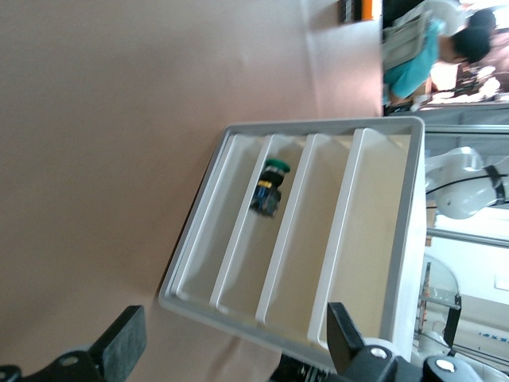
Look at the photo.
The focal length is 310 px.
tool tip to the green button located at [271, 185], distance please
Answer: The distance from the fingertips to the green button located at [271, 185] is 27.0 cm.
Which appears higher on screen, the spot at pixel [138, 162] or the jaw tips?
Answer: The spot at pixel [138, 162] is higher in the camera image.
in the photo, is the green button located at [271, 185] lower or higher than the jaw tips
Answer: In the photo, the green button located at [271, 185] appears higher than the jaw tips.
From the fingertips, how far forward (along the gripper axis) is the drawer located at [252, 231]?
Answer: The axial distance from the jaws to the drawer located at [252, 231] is 25.8 cm.
